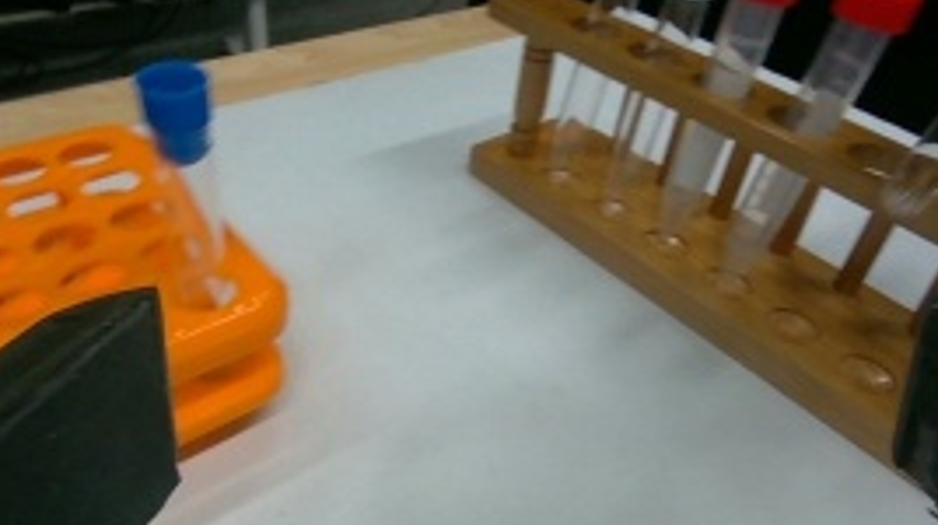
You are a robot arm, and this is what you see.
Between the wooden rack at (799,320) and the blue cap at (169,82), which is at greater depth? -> Depth comparison of the wooden rack at (799,320) and the blue cap at (169,82): the farther is the wooden rack.
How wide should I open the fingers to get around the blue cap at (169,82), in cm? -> To fit around the blue cap at (169,82), the fingers should spread 1.4 cm.
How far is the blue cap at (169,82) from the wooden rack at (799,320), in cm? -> Between the blue cap at (169,82) and the wooden rack at (799,320), the distance is 23.0 cm.
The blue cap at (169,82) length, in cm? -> The actual length of the blue cap at (169,82) is close to 2.3 cm.
